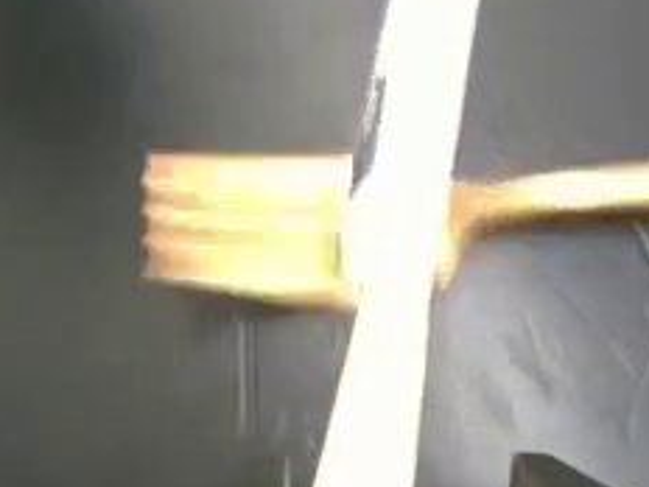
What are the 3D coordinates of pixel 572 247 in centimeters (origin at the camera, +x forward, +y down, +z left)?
(14.7, 0.1, -4.0)

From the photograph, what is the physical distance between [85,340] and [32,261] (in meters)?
0.017

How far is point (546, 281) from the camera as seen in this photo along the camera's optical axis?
0.145 meters

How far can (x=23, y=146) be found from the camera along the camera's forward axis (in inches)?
6.20

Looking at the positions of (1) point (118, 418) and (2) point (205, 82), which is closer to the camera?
(1) point (118, 418)

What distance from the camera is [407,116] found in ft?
0.512

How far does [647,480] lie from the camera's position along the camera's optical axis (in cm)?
13.4

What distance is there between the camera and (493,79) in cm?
15.8

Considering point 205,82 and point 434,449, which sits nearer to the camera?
point 434,449

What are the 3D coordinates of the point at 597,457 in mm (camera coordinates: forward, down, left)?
(135, 33, -42)

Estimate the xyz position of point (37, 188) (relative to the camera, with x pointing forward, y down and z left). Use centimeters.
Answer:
(15.5, -0.9, 4.8)

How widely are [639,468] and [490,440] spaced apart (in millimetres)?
23

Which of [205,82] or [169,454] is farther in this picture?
[205,82]

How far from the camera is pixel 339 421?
0.138 meters

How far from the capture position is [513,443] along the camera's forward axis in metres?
0.137

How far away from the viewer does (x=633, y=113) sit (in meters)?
0.155

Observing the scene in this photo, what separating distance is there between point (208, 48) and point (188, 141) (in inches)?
0.70

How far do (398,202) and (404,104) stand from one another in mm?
18

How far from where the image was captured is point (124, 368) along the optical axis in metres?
0.143
